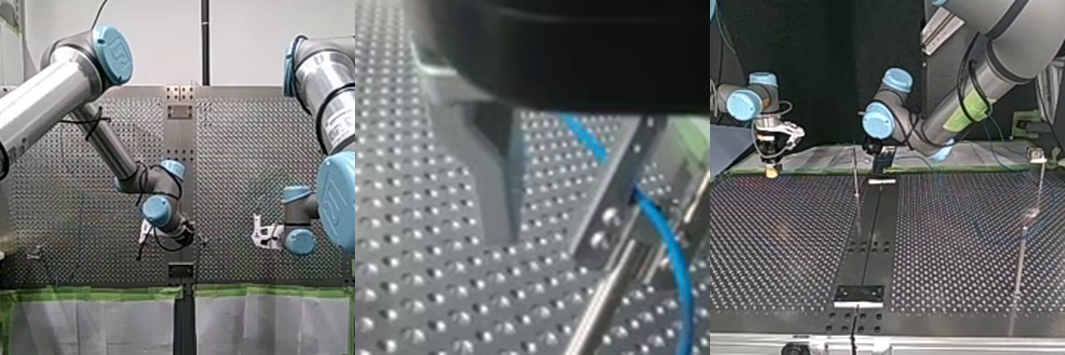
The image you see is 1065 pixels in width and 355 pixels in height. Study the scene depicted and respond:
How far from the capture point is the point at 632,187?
0.682 ft

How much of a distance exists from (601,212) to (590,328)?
0.034 m

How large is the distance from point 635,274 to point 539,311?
184 millimetres

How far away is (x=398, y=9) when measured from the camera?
76.1cm

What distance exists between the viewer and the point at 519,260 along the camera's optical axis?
16.89 inches

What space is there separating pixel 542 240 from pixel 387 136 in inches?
4.48

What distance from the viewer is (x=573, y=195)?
0.535m

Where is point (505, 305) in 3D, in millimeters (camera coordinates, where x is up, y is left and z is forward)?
(-58, 12, 390)

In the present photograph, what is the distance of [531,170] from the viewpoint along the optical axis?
54.4 cm

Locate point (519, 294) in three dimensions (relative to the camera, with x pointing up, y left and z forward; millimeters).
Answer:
(-55, 6, 401)

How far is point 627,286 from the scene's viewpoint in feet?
0.716

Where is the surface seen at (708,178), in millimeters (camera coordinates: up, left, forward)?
(0, -44, 209)

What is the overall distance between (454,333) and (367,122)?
0.199 metres

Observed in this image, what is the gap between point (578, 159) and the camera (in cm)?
59.8

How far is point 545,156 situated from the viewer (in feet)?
1.893

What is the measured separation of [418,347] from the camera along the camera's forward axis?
1.097 ft
